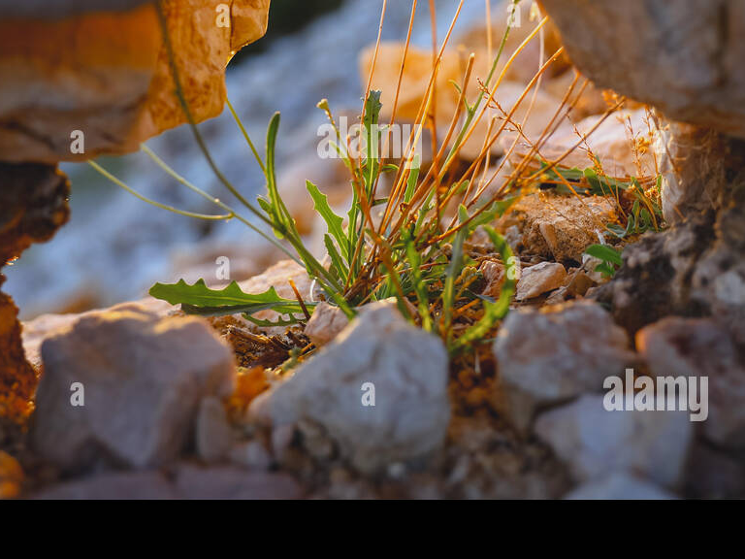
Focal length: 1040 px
Edge to edge, how wide is the small stone at (x=371, y=390)? Use a full sentence.
A gripper closing on the small stone at (x=371, y=390) needs an opening of about 98 millimeters.
Am I right that the green leaf at (x=221, y=299) is wider than 7 millimeters? Yes or no?
yes
What does the green leaf at (x=221, y=299) measure lengthwise? Use a full sentence.
The span of the green leaf at (x=221, y=299) along its longest direction is 101 millimeters.
need width of the rough stone at (x=128, y=385)
Use a full sentence.
A gripper closing on the rough stone at (x=128, y=385) needs an opening of about 106 millimeters.
For the green leaf at (x=221, y=299) and the small stone at (x=371, y=390), which is farther from the camera? Use a full sentence.
Ranking the green leaf at (x=221, y=299) and the small stone at (x=371, y=390) by depth, the farther comes out as the green leaf.
